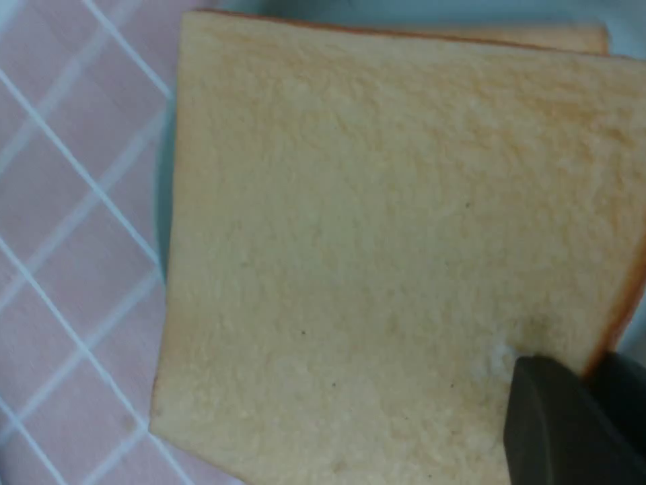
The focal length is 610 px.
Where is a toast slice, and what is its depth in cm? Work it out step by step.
Pixel: (430, 182)
Opposite edges: (171, 241), (641, 294)
Size in the image = √((641 − 171)² + (294 − 241)²) = 473 px
True size ≈ 9.3 cm
Distance = focal length × true size / size in the image = 610 × 9.3 / 473 = 12.0 cm
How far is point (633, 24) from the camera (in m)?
0.20
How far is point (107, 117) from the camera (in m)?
0.25
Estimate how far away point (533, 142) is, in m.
0.10
